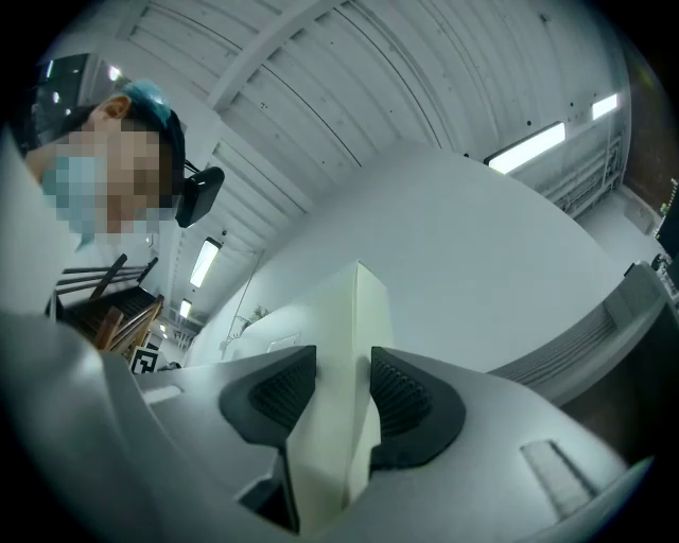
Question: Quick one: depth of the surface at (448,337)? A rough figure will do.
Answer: I'd estimate 26 cm.

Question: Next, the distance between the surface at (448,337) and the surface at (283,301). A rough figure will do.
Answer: Somewhere around 75 cm.

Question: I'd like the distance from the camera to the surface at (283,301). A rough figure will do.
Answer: It's roughly 80 cm from the lens.

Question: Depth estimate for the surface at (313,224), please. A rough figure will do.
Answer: About 119 cm.

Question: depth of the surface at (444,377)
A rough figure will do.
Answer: Approximately 6 cm.

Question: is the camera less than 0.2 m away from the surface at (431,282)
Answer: no

